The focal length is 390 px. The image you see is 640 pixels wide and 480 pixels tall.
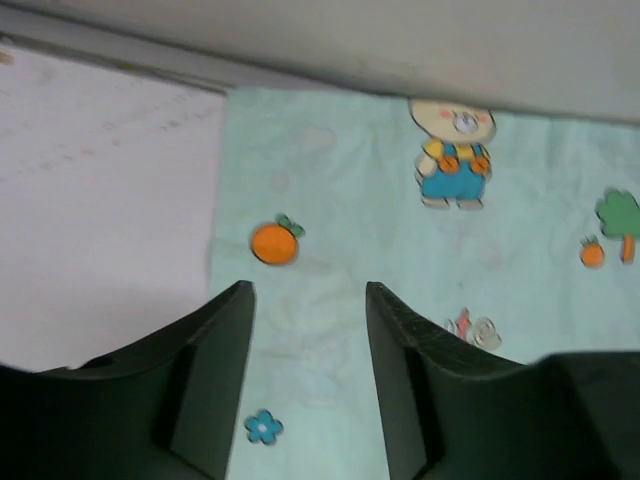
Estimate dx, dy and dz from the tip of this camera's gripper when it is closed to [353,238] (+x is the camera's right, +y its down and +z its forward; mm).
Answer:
(29, -22, 149)

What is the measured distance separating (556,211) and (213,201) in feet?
0.899

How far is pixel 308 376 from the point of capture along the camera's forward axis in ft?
0.933

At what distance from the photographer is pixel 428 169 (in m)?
0.311

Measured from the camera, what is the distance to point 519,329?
302 millimetres

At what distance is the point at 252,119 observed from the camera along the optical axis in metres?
0.304

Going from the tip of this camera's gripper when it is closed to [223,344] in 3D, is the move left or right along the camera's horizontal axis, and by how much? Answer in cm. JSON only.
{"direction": "left", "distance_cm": 2.1}

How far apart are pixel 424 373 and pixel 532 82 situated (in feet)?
0.934

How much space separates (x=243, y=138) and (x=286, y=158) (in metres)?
0.037

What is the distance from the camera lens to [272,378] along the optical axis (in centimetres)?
28.2

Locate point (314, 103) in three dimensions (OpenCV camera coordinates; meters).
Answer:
(-0.007, -0.113, 0.310)

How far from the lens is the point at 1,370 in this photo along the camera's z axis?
3.8cm

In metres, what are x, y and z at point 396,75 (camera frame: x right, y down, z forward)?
(0.057, -0.131, 0.301)

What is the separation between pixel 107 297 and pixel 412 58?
0.911 ft

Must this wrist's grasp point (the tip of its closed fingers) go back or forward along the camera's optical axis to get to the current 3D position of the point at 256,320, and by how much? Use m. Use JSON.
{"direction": "forward", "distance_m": 0.136}

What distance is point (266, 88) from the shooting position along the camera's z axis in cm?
30.8

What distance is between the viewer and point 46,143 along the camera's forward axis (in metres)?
0.288

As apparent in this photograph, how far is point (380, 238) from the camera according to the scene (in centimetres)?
30.1

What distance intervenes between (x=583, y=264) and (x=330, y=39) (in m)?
0.264

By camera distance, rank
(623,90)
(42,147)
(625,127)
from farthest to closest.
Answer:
(625,127)
(42,147)
(623,90)

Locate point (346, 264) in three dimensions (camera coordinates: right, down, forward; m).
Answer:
(0.018, 0.014, 0.296)

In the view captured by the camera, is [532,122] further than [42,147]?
Yes

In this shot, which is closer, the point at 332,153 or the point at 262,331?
the point at 262,331

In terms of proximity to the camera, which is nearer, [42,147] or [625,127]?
[42,147]

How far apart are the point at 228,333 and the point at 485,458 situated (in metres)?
0.076

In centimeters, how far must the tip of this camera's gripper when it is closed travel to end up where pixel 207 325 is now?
5.7

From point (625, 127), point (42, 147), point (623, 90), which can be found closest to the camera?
point (623, 90)
